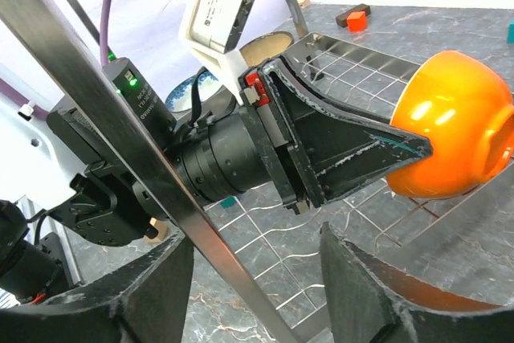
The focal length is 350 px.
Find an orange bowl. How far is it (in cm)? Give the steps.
Position in the image: (454, 108)
Endpoints: (423, 197), (484, 65)
Apparent span = √((484 - 423)² + (197 - 65)²) = 145 px
True span ≈ 10.0 cm
Depth = focal length · true span / apparent span = 350 · 10.0 / 145 = 24.1 cm
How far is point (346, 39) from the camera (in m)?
0.63
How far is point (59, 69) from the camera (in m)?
0.09
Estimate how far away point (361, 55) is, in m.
0.56
